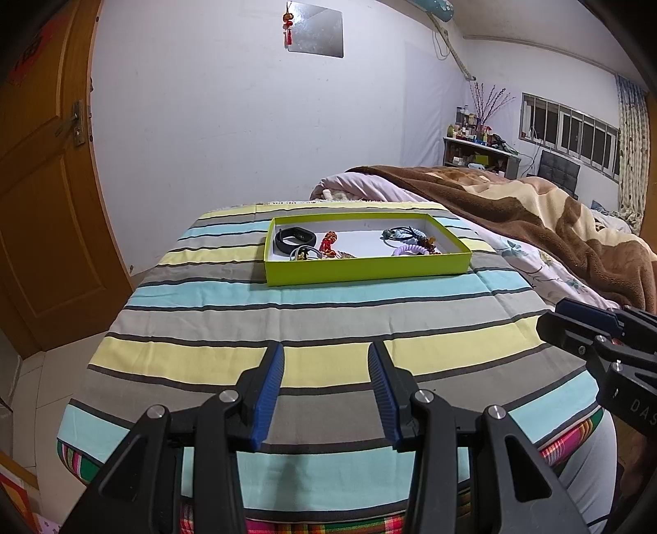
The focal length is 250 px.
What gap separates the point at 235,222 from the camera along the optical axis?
0.475 m

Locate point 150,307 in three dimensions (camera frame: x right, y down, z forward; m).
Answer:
(-0.219, 0.031, 0.263)

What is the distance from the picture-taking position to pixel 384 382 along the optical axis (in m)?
0.087

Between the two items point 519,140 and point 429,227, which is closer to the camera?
point 429,227

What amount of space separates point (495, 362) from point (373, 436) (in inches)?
5.62

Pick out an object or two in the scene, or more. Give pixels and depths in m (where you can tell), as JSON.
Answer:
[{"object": "black wristband", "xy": [295, 238]}, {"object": "purple coil band", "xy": [407, 249]}, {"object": "wooden door", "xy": [45, 185]}, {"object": "red beaded charm", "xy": [329, 242], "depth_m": 0.374}, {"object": "shallow lime-green box", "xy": [366, 269], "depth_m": 0.298}, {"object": "striped cover", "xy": [329, 312], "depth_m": 0.262}]

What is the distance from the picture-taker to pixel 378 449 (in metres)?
0.142

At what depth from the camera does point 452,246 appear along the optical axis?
1.165 ft

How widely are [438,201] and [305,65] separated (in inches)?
45.26

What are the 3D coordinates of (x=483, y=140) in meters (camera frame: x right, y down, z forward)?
(1.607, -1.438, 1.885)

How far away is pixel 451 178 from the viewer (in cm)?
93.4

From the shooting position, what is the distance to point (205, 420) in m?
0.062

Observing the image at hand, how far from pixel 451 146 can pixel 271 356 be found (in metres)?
2.712

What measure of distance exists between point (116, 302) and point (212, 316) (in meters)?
0.976

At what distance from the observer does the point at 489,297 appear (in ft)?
0.912

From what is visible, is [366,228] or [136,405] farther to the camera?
[366,228]

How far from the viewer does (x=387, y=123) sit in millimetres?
1574

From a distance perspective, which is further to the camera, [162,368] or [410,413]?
[162,368]
